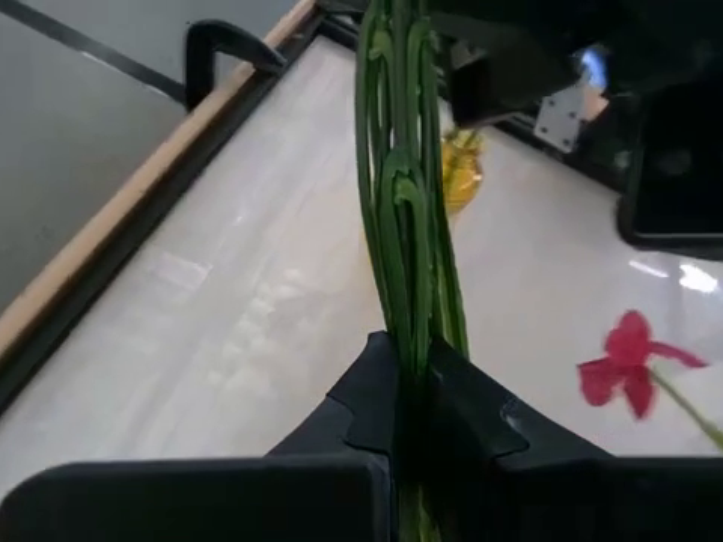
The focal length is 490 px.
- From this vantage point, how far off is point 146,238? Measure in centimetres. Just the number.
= 40.0
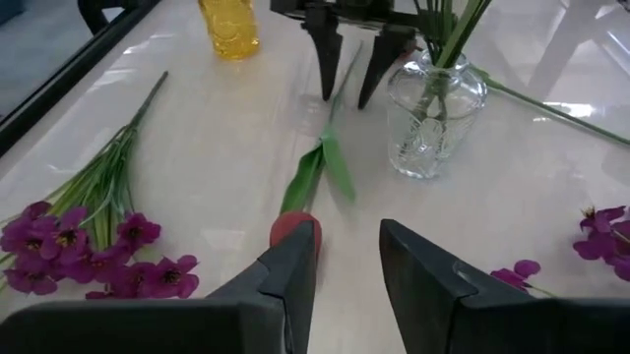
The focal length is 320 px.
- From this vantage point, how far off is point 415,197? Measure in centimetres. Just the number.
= 26.9
